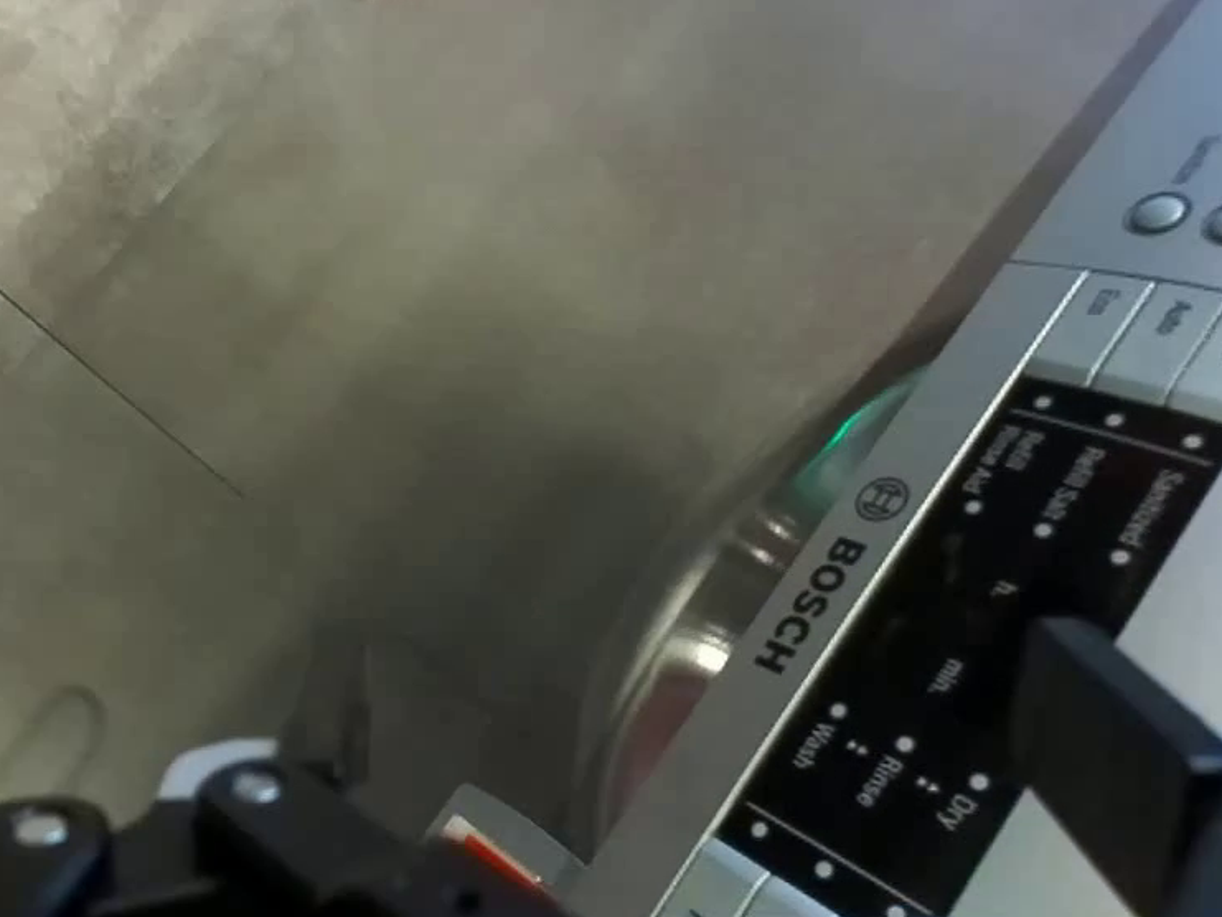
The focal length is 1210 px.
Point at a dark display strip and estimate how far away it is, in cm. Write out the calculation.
Position in the image: (879, 794)
Opposite edges: (816, 898), (1119, 401)
Size in the image = sqrt((1119 - 816)**2 + (898 - 401)**2) = 582 px
Actual size ~ 12.2 cm
Depth = focal length * actual size / size in the image = 1210 * 12.2 / 582 = 25.4 cm
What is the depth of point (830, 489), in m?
0.30
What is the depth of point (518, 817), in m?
0.29
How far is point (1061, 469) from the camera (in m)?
0.26
